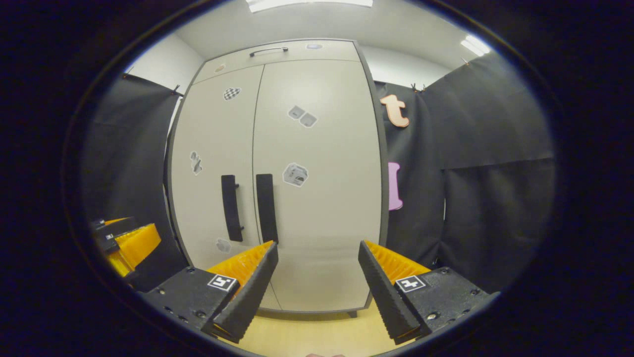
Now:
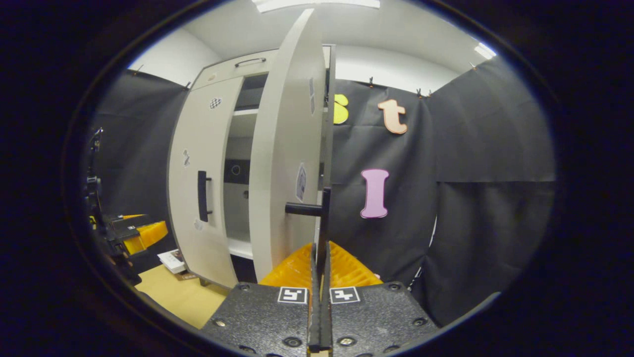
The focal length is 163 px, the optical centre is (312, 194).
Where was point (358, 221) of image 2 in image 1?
hidden
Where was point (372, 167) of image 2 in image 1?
hidden
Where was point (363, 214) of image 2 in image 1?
hidden
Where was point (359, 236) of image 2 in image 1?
hidden
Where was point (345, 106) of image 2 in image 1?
hidden
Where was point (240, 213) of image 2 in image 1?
hidden
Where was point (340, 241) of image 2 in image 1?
hidden
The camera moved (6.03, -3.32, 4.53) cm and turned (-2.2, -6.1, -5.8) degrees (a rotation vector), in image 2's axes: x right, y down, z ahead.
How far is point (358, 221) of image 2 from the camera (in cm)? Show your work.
In image 1: hidden, so can't triangulate
Estimated depth ≈ 56.6 cm
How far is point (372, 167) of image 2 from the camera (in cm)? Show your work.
In image 1: hidden, so can't triangulate
Estimated depth ≈ 52.7 cm
